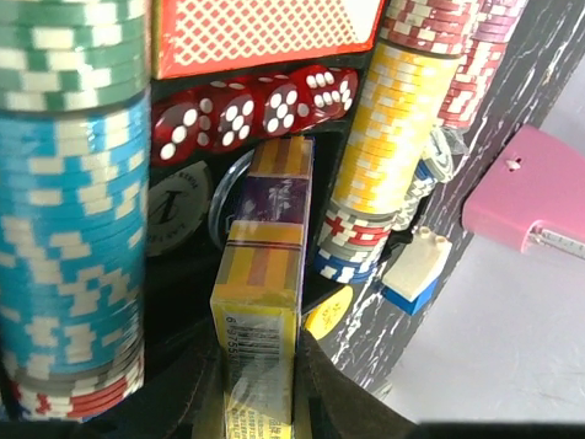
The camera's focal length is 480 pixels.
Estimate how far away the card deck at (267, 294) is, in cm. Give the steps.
Actual span ≈ 2.1 cm
Edge pixels: (212, 291), (300, 297)
Span in the image = √((300 - 212)² + (297 - 291)²) = 88 px
Depth = focal length · actual span / span in the image = 480 · 2.1 / 88 = 11.5 cm
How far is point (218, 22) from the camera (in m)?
0.117
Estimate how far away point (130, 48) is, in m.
0.084
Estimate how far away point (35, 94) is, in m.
0.077
